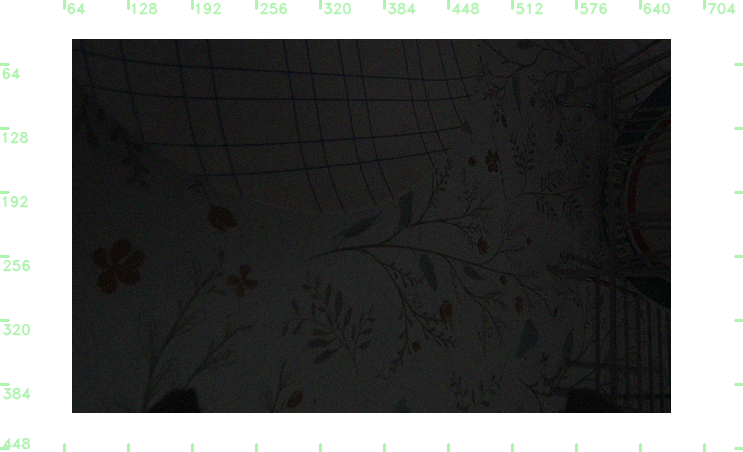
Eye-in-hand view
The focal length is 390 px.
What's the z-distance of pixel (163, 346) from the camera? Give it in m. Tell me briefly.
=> Roughly 0.152m.
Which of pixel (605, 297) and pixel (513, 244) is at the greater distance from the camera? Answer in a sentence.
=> Pixel (605, 297) is the farther one.
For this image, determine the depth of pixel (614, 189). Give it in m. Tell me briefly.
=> Depth: 0.342m.
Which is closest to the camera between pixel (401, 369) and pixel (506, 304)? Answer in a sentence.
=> I'd say pixel (401, 369).
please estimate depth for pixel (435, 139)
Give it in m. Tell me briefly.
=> Roughly 0.231m from the viewpoint.
